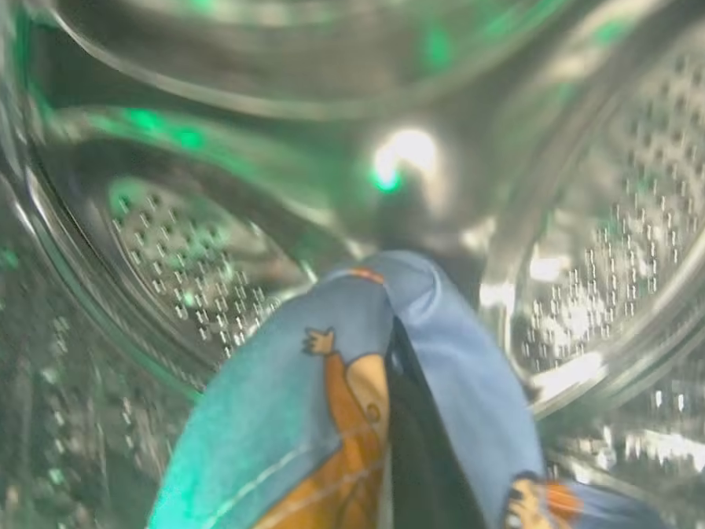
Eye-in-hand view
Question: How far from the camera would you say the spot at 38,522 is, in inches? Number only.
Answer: 8.8

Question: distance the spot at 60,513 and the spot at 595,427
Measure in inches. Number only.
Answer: 14.1

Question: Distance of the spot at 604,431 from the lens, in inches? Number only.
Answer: 10.8

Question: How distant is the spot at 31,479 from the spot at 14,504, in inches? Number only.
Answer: 0.6

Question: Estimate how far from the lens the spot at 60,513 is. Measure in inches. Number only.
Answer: 9.1

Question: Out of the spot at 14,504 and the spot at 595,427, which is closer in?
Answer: spot at 14,504

